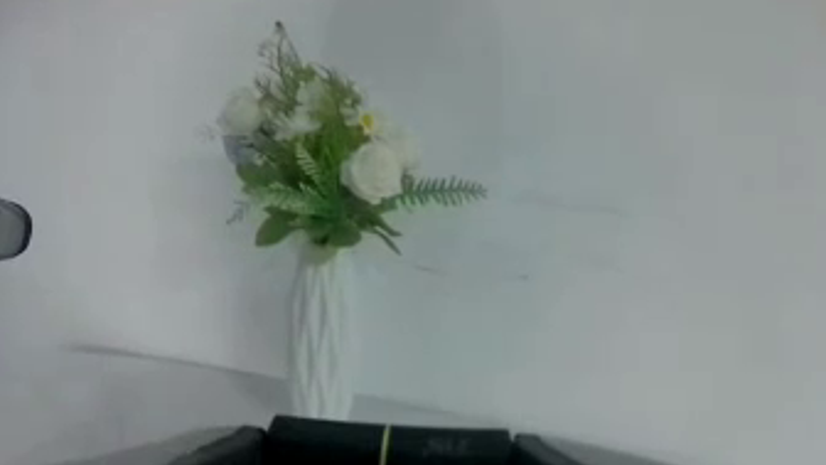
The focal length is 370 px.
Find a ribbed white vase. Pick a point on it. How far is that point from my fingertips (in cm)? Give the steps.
Where the fingertips would meet: at (365, 426), depth ≈ 10.7 cm
Ribbed white vase: at (320, 298), depth ≈ 31.9 cm
Ahead = object depth - fingertip depth = 31.9 - 10.7 = 21.2 cm
Right of the fingertips ≈ -5.2 cm
Down from the fingertips ≈ -1.2 cm
Distance = √(ahead² + right² + down²) = √(21.2² + (-5.2)² + (-1.2)²) = 21.9 cm
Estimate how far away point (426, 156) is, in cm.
38.7
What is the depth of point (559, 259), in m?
0.384
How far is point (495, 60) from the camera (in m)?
0.356
